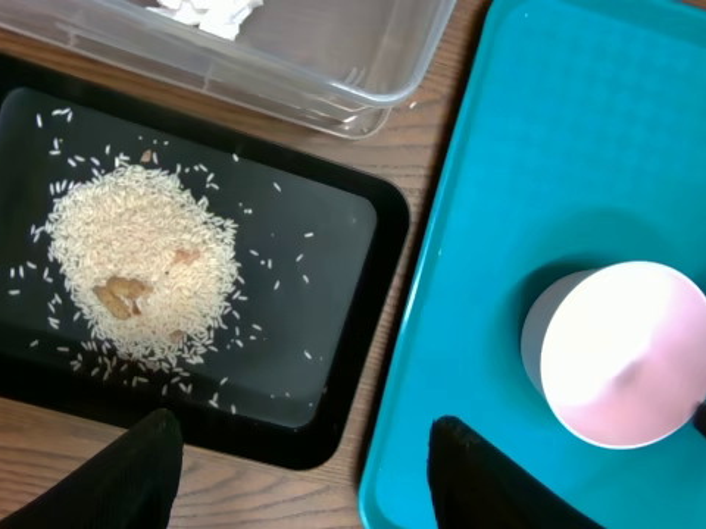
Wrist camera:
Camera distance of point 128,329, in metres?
It's roughly 0.295 metres from the lens.
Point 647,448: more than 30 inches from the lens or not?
No
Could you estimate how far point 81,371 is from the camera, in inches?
11.5 inches, roughly.
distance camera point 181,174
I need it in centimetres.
29.4 centimetres from the camera.
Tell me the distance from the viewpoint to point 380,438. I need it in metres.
Roughly 0.332 metres from the viewpoint.
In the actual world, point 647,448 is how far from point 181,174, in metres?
It comes to 0.395 metres.
